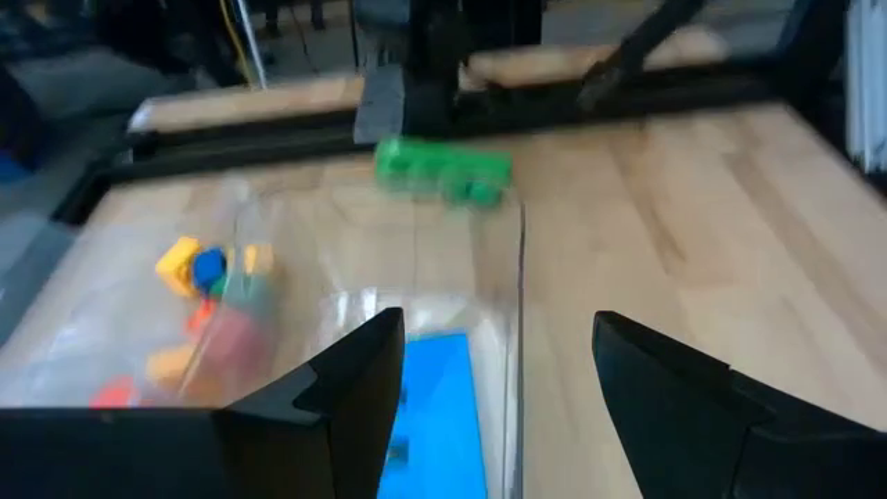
Question: For the next grasp on the yellow block at [173, 265], shift left or shift right?
Answer: Going by the photo, left.

Question: How far is the blue block at [208, 265] beyond where the jaws currently end, along the gripper axis in metres?
Answer: 0.221 meters along the approach axis.

Question: Tool tip moves 0.3 meters along its heading. Still short of the yellow block at [173, 265] afterwards? Write 1 for yes and 0 for no.
Answer: 0

Question: What's the lateral misalignment of the blue block at [208, 265] relative to the jaws in metres?
Answer: Something like 0.194 meters left.

